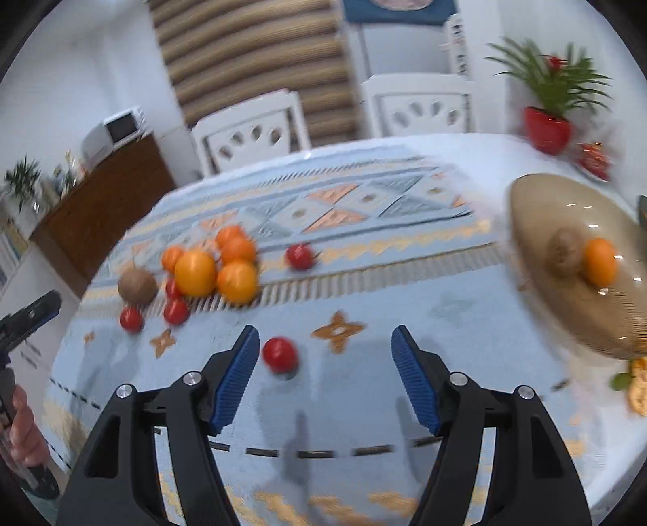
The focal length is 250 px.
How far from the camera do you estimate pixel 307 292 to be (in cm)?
24.7

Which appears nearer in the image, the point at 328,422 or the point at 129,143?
the point at 328,422

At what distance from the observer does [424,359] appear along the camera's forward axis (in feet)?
0.283

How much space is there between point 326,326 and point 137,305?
0.936 ft

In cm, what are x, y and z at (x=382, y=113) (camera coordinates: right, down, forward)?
(16.6, -43.7, 60.3)

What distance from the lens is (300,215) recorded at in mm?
345

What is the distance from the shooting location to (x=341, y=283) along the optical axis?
246mm

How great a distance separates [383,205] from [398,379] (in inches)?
8.90

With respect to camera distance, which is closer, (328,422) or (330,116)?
(328,422)

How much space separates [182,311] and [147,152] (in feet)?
5.851

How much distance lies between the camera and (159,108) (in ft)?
4.388

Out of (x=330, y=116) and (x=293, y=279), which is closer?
(x=293, y=279)

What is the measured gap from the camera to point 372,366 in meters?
0.179

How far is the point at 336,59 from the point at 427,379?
1878 mm

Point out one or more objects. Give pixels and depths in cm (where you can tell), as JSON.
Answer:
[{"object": "brown round fruit", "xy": [138, 286], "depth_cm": 26.5}, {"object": "tan bowl", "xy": [534, 211]}, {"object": "large orange", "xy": [195, 272], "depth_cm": 24.5}]

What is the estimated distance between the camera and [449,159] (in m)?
0.422

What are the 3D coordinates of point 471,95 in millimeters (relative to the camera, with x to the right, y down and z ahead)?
(456, -531, 533)

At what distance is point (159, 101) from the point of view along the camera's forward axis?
1297mm
